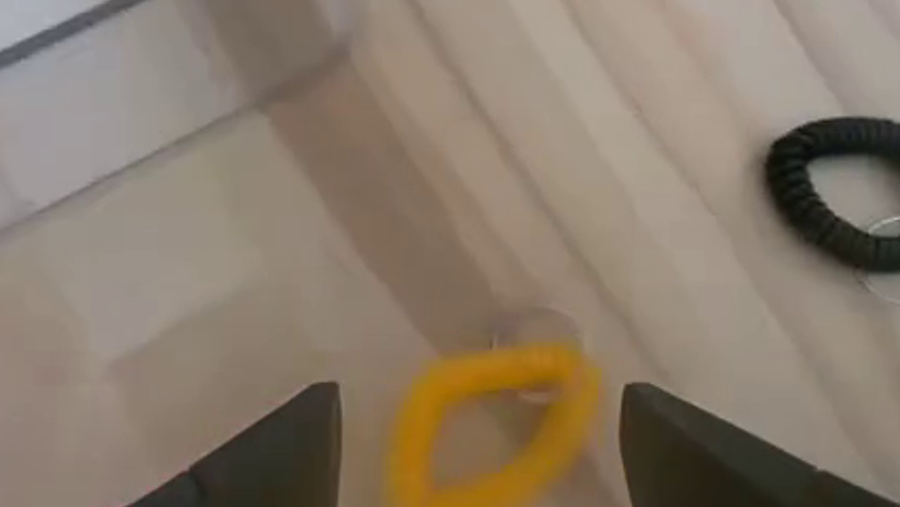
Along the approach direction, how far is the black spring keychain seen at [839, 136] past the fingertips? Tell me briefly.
3.5 in along the approach axis.
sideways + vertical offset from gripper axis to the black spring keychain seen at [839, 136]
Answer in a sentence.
Go 4.0 in to the right and 1.3 in up.
